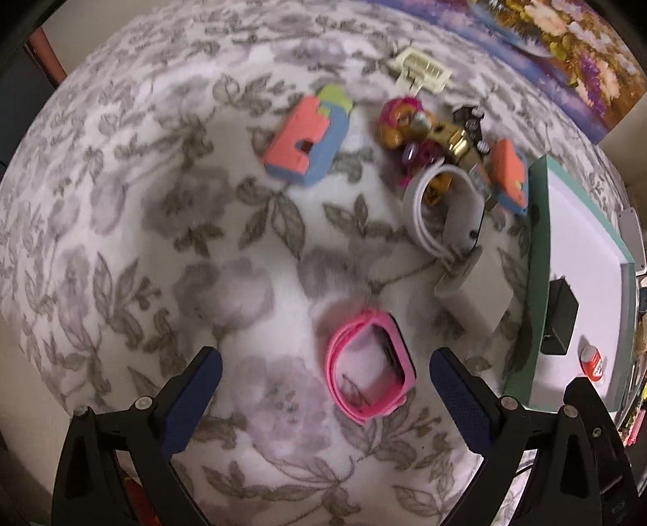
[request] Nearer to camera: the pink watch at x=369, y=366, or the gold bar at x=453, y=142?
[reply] The gold bar.
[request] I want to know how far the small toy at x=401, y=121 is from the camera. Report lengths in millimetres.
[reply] Approximately 152 millimetres.
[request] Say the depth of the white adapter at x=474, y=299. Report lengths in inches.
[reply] Approximately 5.0 inches.
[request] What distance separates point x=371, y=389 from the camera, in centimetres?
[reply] Approximately 14.0 centimetres.
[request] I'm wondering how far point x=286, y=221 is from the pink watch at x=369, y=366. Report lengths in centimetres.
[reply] Approximately 10.3 centimetres.
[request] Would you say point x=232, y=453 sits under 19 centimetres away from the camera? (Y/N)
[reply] Y.
